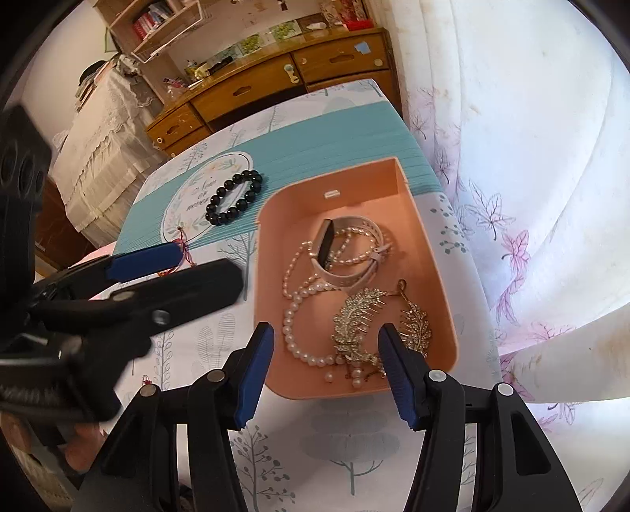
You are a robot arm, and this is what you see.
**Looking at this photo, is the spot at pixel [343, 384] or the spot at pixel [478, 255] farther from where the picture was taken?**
spot at pixel [478, 255]

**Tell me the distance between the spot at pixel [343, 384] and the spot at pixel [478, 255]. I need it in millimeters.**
393

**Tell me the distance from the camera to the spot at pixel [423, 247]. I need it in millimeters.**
167

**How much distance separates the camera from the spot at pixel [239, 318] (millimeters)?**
225

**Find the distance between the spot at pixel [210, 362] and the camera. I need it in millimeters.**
214

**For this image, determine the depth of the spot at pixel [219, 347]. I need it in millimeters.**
218

